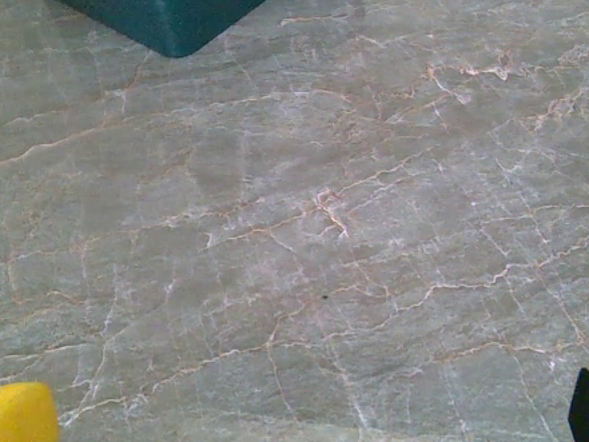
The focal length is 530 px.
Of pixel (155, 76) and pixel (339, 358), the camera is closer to pixel (339, 358).
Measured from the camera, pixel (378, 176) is 0.204 metres away.
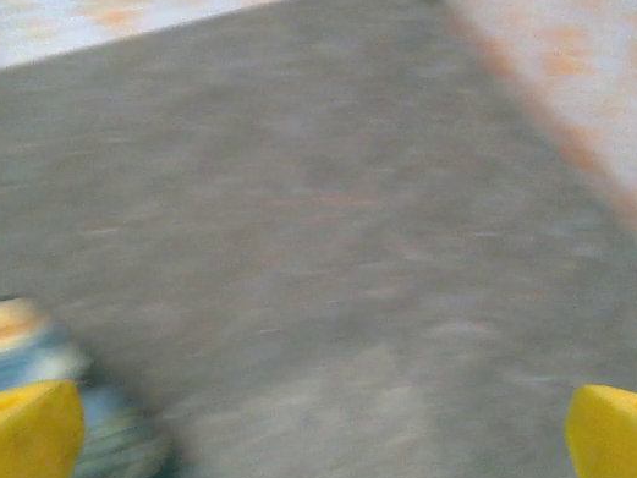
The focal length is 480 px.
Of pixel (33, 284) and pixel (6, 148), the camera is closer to pixel (33, 284).
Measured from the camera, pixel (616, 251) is 0.360 metres away.
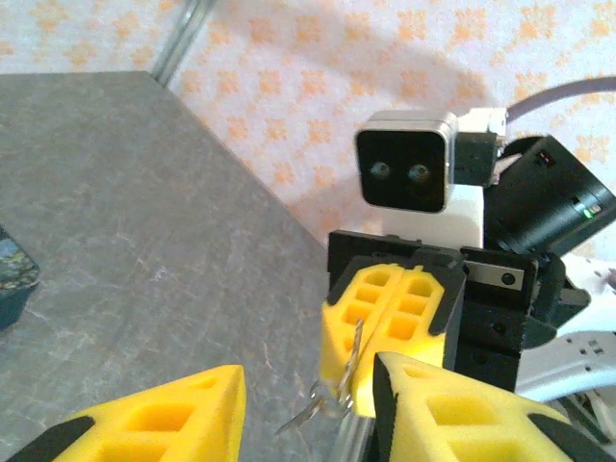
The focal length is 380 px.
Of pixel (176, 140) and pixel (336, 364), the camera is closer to pixel (336, 364).
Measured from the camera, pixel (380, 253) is 0.191 metres away.
